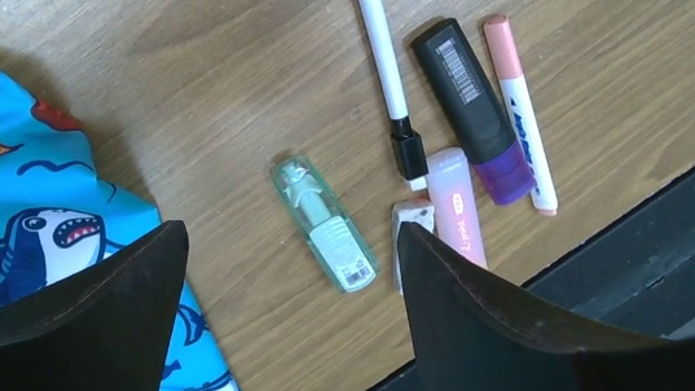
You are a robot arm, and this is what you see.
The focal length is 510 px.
Prompt: Find the true width of the purple highlighter located at [462, 89]. Use meters. Leave out the unit.
Response: 0.026

Prompt: Tell me how far it is between the shark-print cloth located at [5, 210] and the pink pen located at [448, 180]. Use meters. Leave out the unit.
Response: 0.203

